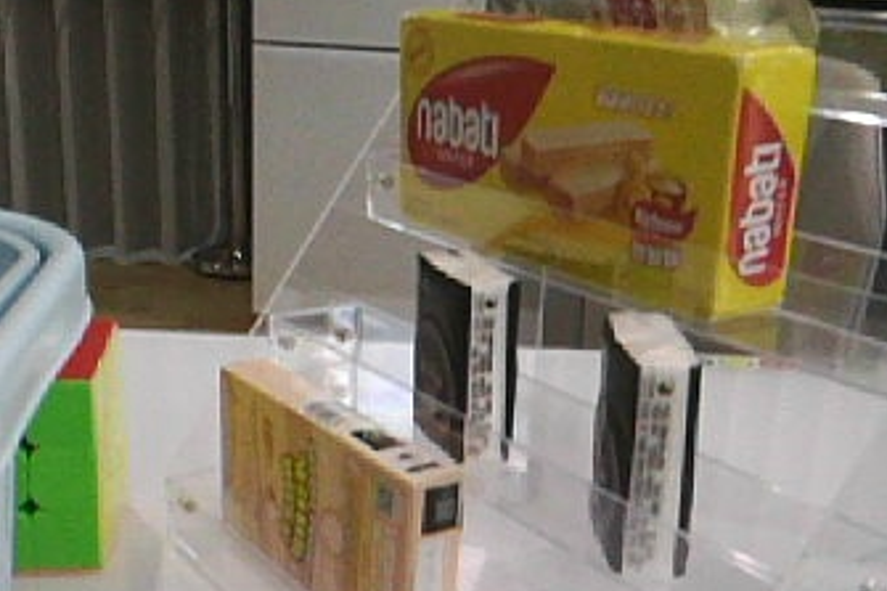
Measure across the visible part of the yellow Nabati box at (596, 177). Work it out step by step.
Real size ≈ 9.2 cm
Endpoints: (586, 280), (611, 29)
Size in the image = √((611 - 586)² + (280 - 29)²) = 252 px
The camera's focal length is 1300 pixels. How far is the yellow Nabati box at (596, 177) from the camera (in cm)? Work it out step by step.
Distance = focal length · real size / size in the image = 1300 · 9.2 / 252 = 47.5 cm
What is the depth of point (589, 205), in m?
0.496
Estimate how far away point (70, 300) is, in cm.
34.0
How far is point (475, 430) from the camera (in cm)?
50.7
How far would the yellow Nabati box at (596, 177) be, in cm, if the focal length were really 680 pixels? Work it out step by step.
Distance = focal length · real size / size in the image = 680 · 9.2 / 252 = 24.8 cm
